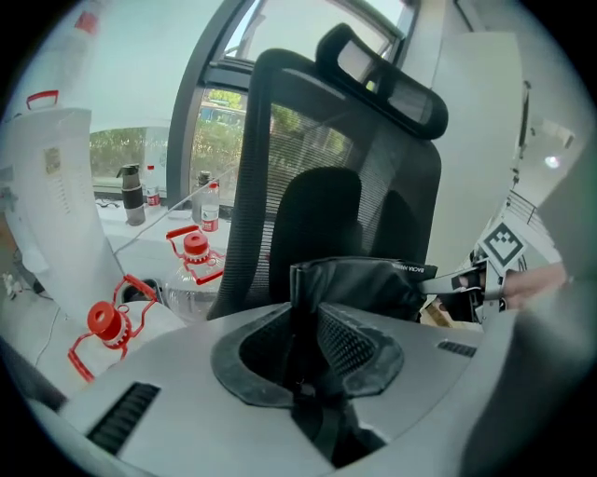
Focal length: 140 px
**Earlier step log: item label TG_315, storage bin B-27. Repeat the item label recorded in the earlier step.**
The item label recorded was TG_315.

**So how far away from us is pixel 233,245 in this picture? I need it in centimetres. Just the number.**
16.5

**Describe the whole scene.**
A wide-angle camera looks past pale gripper parts toward a black mesh office chair in a bright indoor space. Large bottles with red caps and handles stand on the left, near a windowsill holding smaller bottles, and greenery is visible outside. A black item lies in front of the chair, and a black-and-white square marker is on the right.

**Now find how far pixel 418,253 is from the chair at 270,140. I need it in centimetres. Just the number.**
38.6

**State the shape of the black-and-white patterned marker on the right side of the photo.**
The marker is square, and it appears tilted like a diamond.

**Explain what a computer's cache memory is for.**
Cache memory keeps frequently used data close to the processor so it can be accessed quickly.

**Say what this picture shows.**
The picture shows a fisheye view of a mesh-backed seat by a window, with a black pouch-like item in front of it and plastic bottles with red caps to the left.

**Camera distance of the chair at 270,140? I need it in centimetres. Just the number.**
17.2

**Give me the range from the camera to pixel 392,187. I need it in centimetres. Just the number.**
24.7

